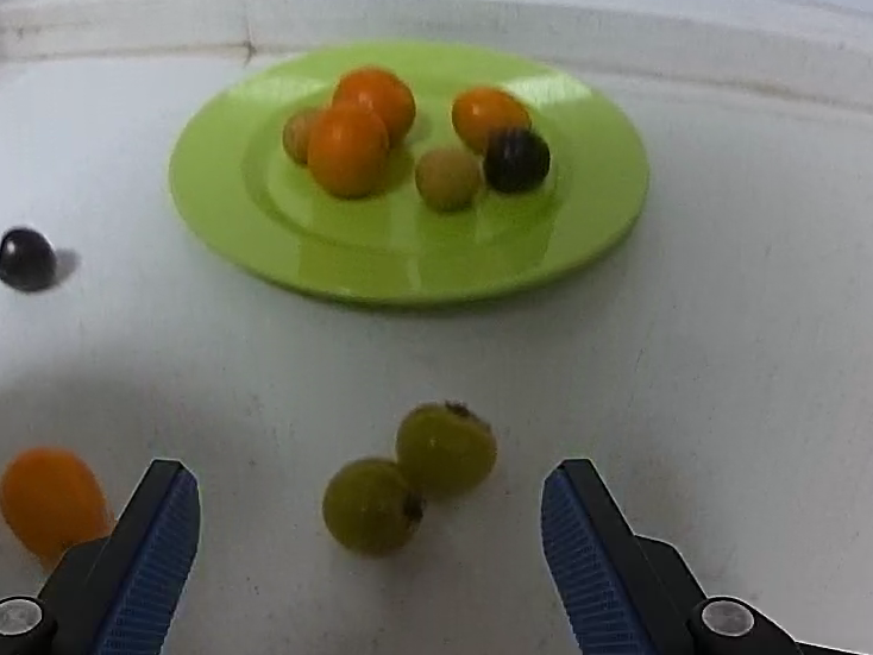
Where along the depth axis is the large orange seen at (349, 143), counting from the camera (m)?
Approximately 0.30 m.
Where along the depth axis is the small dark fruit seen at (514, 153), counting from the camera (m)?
Approximately 0.31 m.
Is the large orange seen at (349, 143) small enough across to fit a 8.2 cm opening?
Yes.
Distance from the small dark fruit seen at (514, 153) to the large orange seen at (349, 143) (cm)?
7 cm or so.
